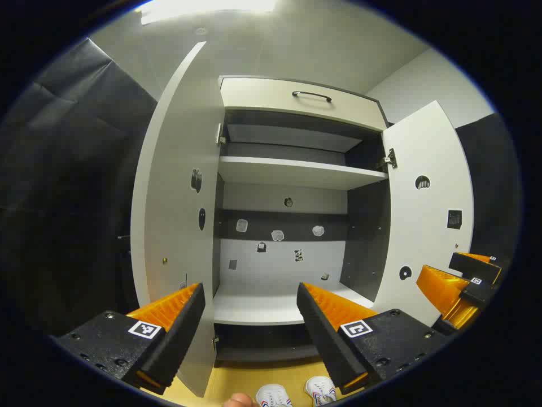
- the spot at pixel x=311, y=234 distance to camera: 61 centimeters.
- measured depth of the shoe cabinet seen at x=284, y=226: 59 centimeters.
- distance camera to the spot at pixel x=140, y=137: 60 centimeters.
- depth at the spot at pixel x=232, y=230: 57 centimeters.
- estimated depth of the spot at pixel x=331, y=269: 61 centimeters.
